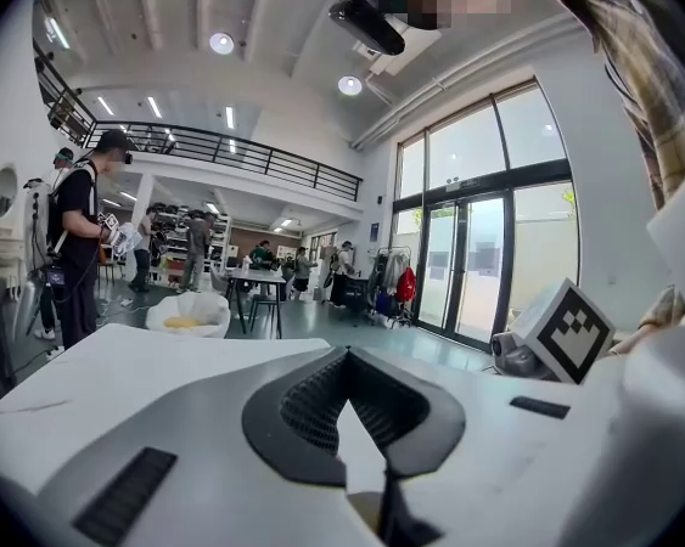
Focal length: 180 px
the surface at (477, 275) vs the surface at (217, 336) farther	surface at (477, 275)
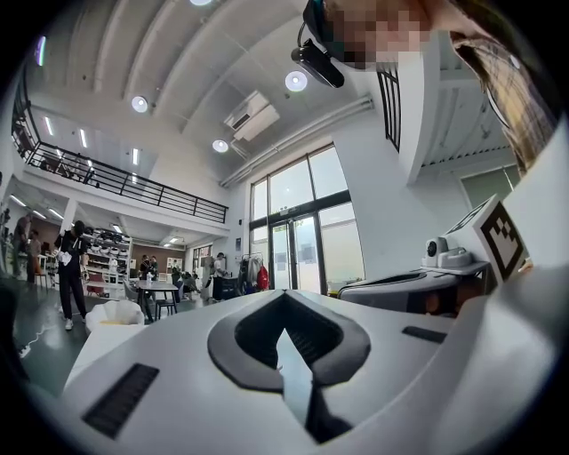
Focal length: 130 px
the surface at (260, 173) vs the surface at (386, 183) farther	surface at (260, 173)
